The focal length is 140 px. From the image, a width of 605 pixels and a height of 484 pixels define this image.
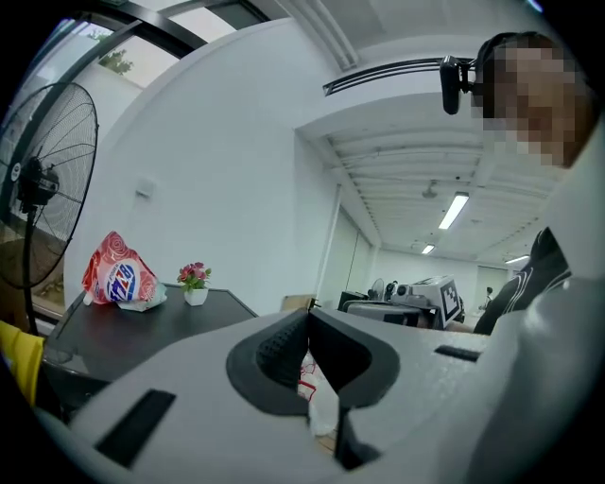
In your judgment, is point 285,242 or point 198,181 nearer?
point 198,181

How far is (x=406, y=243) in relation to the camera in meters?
3.734

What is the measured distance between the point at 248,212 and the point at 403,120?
4.882 feet

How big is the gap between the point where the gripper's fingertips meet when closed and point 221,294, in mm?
669

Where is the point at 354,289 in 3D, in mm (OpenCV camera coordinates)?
(1397, 1417, 3709)

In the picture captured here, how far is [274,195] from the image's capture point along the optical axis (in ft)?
3.975

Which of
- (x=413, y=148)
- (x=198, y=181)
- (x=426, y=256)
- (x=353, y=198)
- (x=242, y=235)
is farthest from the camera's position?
(x=426, y=256)

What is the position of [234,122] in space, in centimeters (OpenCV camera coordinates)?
(-50.9, -85.4, 81.1)

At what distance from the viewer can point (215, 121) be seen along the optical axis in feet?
2.306

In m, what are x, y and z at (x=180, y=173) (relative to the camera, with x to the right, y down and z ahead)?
(-0.722, -0.380, 0.629)

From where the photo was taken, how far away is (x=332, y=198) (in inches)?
81.05

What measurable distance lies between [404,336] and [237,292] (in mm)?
1179

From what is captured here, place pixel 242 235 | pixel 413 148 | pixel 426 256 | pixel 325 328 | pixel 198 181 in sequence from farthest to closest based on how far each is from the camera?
pixel 426 256 → pixel 413 148 → pixel 242 235 → pixel 198 181 → pixel 325 328

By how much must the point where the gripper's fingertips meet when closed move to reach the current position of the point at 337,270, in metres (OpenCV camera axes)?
(0.609, 0.558, 2.527)

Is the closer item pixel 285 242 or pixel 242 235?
pixel 242 235

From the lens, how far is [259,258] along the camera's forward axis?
1157mm

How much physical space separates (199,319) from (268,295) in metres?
0.966

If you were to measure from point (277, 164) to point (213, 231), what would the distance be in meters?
0.792

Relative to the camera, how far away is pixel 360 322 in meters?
0.077

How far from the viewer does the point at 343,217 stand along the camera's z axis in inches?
104.62

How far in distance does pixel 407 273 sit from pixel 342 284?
88.20 inches

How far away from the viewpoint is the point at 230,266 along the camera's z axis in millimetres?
958

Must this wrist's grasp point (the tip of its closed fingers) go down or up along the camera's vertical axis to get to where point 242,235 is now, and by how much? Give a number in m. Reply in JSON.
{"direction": "up", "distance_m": 0.075}

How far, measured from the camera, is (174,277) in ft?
2.178

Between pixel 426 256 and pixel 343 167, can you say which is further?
pixel 426 256

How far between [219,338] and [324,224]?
192.8 cm

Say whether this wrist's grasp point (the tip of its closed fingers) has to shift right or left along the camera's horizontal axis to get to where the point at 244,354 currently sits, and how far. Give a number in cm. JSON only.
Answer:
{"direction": "left", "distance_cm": 3.5}
